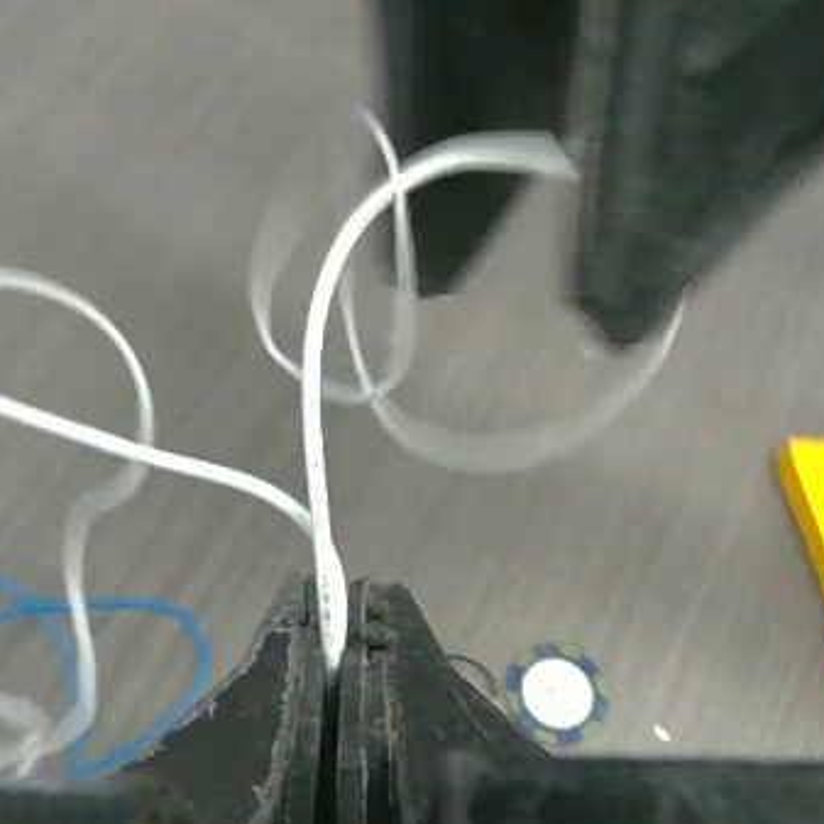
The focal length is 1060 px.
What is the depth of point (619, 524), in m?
0.453
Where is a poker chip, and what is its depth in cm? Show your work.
Position in the image: (553, 676)
Opposite edges: (521, 658), (588, 725)
Span in pixels = √((588 - 521)² + (725 - 658)²) = 95 px
Physical span ≈ 3.7 cm
Depth = focal length × physical span / span in pixels = 1060 × 3.7 / 95 = 41.3 cm
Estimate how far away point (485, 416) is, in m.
0.468
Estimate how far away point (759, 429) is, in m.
0.477
